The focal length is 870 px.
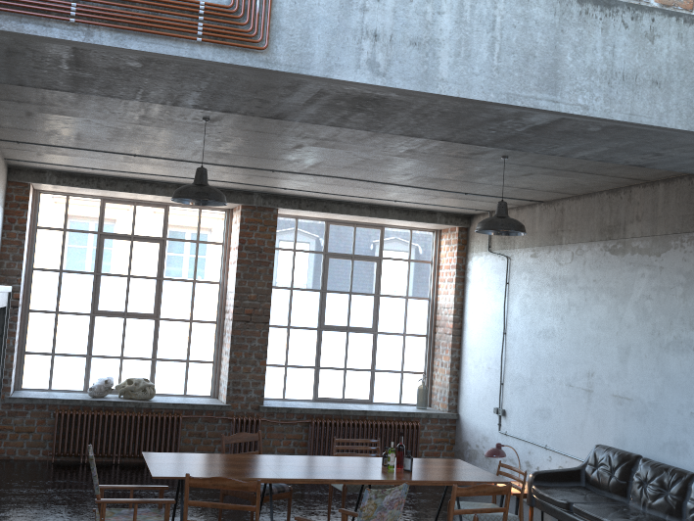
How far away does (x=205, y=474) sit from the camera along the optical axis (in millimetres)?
7010

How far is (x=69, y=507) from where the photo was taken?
362 inches

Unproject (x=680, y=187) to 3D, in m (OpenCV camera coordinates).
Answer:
(3.40, -0.74, 8.92)

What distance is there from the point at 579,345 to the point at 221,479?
5.44 meters

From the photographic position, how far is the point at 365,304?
13.9 m

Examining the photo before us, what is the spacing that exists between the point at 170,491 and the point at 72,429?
2.02 metres

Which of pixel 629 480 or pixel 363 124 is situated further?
pixel 629 480

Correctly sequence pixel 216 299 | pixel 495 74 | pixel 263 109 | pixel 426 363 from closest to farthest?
1. pixel 495 74
2. pixel 263 109
3. pixel 216 299
4. pixel 426 363

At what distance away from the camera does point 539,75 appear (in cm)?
461

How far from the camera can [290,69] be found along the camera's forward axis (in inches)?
165

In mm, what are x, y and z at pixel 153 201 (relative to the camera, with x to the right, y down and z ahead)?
(-2895, -884, 12876)

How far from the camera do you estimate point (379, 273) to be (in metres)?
14.0

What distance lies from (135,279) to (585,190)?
6.56m

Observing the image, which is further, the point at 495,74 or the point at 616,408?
the point at 616,408

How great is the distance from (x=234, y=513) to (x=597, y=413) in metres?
4.23

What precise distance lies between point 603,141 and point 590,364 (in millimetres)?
5393

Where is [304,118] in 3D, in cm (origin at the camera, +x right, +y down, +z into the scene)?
(-25, -85, 522)

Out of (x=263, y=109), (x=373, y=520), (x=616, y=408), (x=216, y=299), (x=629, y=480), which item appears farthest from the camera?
(x=216, y=299)

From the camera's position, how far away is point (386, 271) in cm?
1403

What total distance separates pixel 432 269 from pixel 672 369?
19.0 feet

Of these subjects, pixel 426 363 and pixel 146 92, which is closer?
pixel 146 92

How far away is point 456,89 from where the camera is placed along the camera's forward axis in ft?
14.6

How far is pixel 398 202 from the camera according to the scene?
12590 mm
